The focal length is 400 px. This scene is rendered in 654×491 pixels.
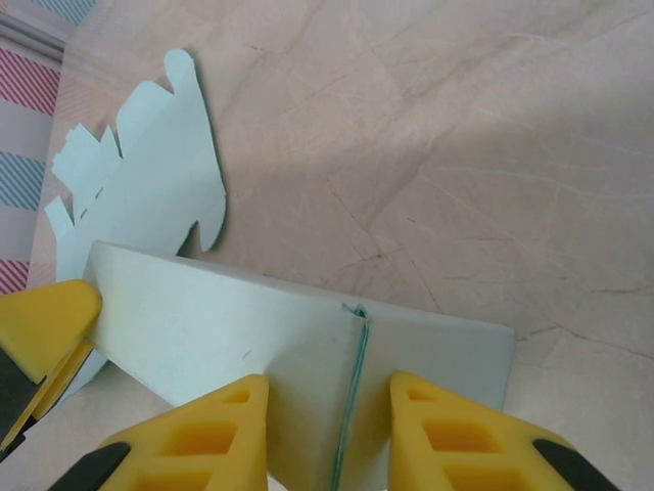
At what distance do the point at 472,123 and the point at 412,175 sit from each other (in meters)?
0.035

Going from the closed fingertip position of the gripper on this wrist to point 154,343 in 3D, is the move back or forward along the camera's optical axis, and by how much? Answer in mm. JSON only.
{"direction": "forward", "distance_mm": 45}

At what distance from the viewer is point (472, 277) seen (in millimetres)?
167

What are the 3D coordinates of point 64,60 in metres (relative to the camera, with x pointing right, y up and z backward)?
(-0.429, 0.310, -0.662)

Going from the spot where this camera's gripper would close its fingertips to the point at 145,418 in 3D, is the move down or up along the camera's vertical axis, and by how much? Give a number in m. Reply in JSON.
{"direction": "down", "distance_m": 0.102}

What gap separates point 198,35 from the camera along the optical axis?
14.29 inches

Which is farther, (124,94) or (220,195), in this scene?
(124,94)

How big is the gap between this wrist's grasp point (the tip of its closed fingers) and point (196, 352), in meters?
0.047

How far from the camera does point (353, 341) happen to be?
3.23 inches

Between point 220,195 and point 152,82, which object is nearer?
point 220,195

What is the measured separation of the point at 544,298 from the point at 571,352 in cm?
2.1

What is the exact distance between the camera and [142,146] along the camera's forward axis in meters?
0.400

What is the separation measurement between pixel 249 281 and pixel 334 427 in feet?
0.148

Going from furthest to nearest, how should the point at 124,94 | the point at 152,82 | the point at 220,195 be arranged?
the point at 124,94 → the point at 152,82 → the point at 220,195

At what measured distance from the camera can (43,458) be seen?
0.448m

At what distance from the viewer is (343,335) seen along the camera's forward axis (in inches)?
3.28

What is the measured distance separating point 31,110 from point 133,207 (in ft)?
1.544

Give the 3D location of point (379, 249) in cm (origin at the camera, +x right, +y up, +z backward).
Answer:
(2.9, -0.1, -20.0)

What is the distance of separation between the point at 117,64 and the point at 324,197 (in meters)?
0.416

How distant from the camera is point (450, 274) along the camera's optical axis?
17.4 centimetres

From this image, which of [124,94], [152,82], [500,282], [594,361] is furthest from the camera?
[124,94]

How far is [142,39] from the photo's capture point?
1.476 ft

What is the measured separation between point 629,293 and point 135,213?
1.263 ft

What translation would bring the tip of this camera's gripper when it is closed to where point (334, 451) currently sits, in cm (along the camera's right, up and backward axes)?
(0.1, -0.6, 1.3)

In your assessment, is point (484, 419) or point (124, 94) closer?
point (484, 419)

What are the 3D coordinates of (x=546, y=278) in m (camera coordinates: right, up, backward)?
(0.084, -0.012, -0.150)

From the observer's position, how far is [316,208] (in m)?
0.232
